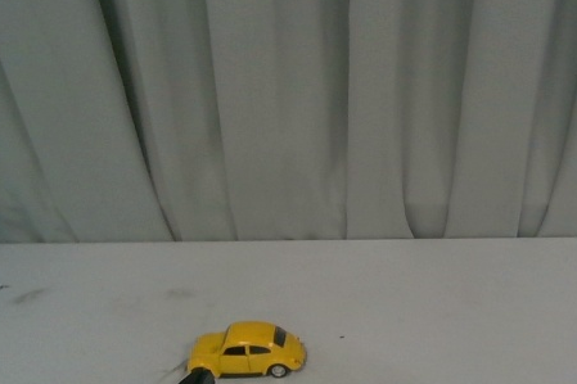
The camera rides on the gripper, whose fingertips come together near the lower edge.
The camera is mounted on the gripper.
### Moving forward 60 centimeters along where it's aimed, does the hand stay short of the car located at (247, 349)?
Nope.

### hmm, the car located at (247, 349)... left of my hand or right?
Easy: left.

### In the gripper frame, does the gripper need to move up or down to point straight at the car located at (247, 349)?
You'd move down.

